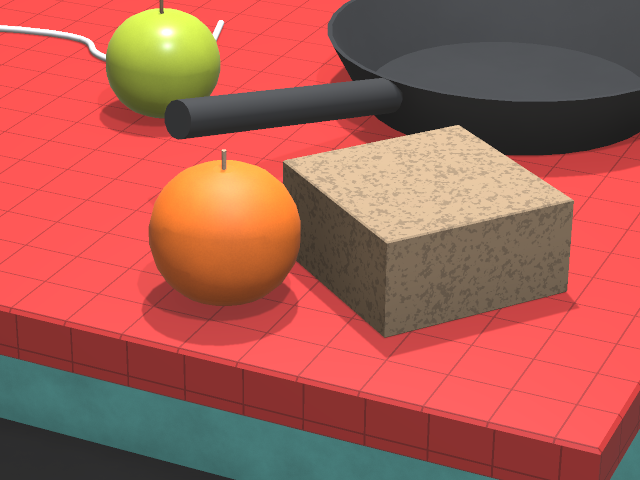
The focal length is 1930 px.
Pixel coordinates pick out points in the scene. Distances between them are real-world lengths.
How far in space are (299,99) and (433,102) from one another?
0.10m

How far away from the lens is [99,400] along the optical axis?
2215 mm

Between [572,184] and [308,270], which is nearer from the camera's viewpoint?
[308,270]

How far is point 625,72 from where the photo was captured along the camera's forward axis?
1295 millimetres

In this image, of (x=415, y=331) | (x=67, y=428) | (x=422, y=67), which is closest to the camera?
(x=415, y=331)

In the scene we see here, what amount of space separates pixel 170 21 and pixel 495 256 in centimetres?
31.5

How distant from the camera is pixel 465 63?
130.7cm

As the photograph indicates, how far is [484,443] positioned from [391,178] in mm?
174

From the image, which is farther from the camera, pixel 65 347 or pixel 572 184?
pixel 572 184

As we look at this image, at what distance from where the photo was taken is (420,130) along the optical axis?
118.9 centimetres

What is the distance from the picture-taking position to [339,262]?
99.7 cm

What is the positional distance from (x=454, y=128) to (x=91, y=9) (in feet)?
1.40

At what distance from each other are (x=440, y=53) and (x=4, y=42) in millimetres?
303

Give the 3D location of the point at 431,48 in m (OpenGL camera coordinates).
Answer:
(0.077, 0.132, -1.332)

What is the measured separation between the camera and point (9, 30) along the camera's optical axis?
136.1 cm

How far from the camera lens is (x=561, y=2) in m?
1.34

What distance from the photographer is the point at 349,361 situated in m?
0.95

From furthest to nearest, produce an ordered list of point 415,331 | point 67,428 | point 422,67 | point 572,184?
point 67,428
point 422,67
point 572,184
point 415,331

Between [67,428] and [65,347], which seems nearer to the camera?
[65,347]

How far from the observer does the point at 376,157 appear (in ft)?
3.41

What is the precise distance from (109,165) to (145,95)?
0.194ft

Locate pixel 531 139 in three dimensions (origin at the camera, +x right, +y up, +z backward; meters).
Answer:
(0.127, 0.061, -1.165)

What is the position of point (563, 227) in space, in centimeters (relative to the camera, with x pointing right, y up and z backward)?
(12.6, 0.6, -99.7)
